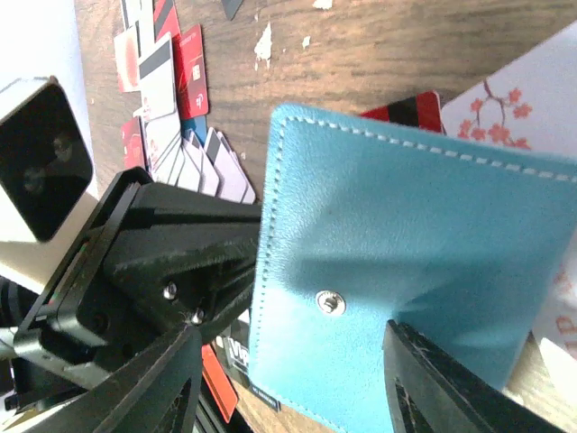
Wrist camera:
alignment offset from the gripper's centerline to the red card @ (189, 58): left: 6.9 cm / up: 6.8 cm
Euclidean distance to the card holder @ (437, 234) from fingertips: 4.7 cm
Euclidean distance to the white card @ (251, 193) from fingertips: 11.6 cm
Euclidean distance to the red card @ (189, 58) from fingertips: 20.7 cm
